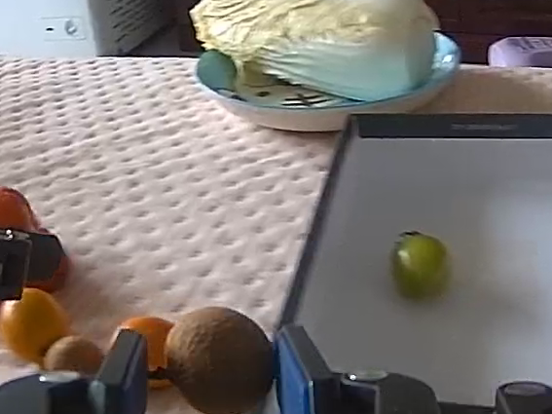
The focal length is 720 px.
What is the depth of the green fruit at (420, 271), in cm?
33.2
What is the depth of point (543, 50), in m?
1.59
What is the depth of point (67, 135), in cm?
55.7
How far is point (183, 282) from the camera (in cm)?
37.2
